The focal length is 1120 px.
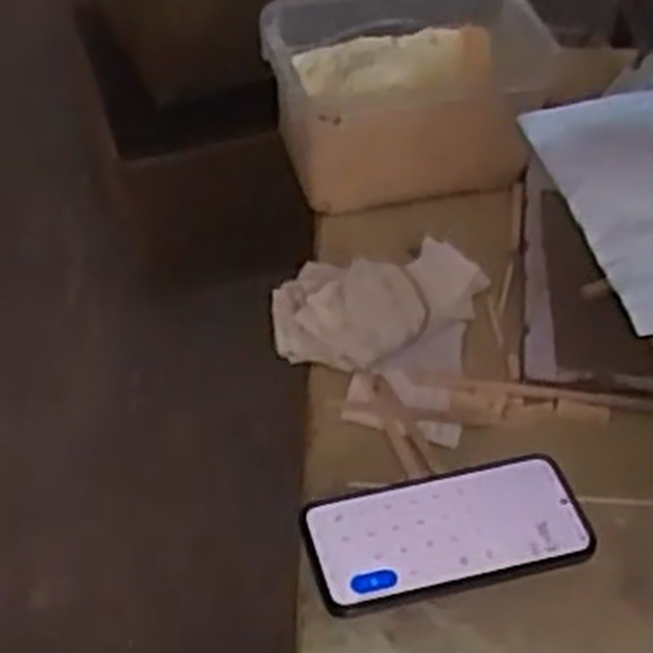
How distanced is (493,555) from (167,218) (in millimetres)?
1389

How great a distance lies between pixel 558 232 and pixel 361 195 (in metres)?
0.18

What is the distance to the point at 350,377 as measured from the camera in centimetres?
88.6

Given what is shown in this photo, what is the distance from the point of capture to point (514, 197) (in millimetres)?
1051

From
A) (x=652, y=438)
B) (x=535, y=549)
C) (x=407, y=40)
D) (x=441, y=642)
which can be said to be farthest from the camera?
(x=407, y=40)

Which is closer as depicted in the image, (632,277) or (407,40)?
(632,277)

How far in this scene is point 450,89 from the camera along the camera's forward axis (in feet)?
3.25

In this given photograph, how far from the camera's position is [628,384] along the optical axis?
892mm

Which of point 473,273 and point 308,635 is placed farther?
point 473,273

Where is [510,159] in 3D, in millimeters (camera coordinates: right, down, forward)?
(163, -148, 1023)

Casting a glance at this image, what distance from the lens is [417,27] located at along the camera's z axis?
1.12 metres

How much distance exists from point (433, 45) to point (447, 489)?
0.58 meters

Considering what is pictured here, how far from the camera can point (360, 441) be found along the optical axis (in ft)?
2.83

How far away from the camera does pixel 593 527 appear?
70.5cm

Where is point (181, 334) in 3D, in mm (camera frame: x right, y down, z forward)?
(-267, 16, 2062)

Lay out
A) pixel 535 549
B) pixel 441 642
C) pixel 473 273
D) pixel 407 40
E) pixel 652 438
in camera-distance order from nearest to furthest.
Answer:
pixel 535 549 < pixel 441 642 < pixel 652 438 < pixel 473 273 < pixel 407 40

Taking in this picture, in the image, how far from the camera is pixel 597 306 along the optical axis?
0.96 meters

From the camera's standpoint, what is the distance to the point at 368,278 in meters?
0.94

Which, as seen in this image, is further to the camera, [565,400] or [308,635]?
[565,400]

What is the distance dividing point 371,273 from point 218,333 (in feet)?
3.70

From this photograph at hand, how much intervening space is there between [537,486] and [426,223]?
410 millimetres

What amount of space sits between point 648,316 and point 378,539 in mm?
214

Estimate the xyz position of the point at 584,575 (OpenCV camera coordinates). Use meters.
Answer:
(0.169, 0.163, 0.740)
